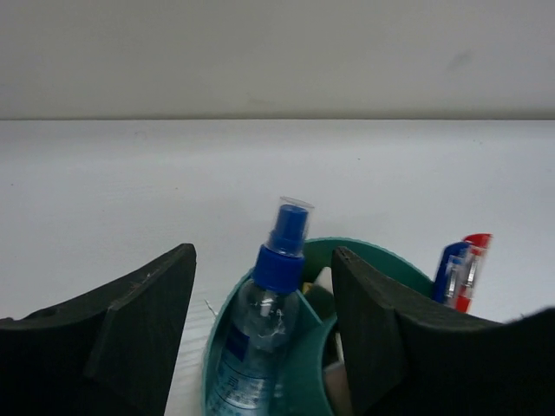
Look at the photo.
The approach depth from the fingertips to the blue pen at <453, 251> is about 1.8 cm.
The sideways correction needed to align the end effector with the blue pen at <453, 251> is 10.2 cm right.
